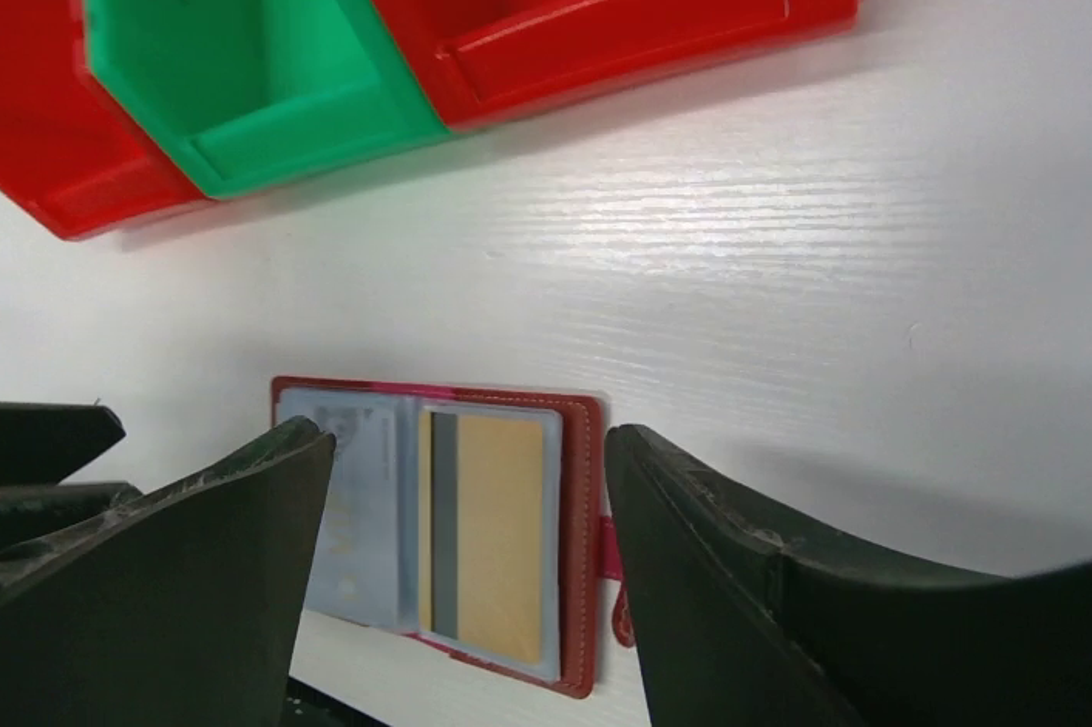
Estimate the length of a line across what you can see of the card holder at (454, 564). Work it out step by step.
True span ≈ 10.2 cm
Opposite edges: (426, 643), (442, 385)
Apparent span = √((442 − 426)² + (643 − 385)²) = 258 px
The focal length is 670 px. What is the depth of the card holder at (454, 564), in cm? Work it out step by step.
Distance from the camera = focal length × true span / apparent span = 670 × 10.2 / 258 = 26.5 cm
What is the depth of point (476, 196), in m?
0.25
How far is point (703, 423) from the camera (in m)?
0.21
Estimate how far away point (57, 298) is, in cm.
40.3
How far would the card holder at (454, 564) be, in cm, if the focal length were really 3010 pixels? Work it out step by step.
Distance from the camera = focal length × true span / apparent span = 3010 × 10.2 / 258 = 119.0 cm
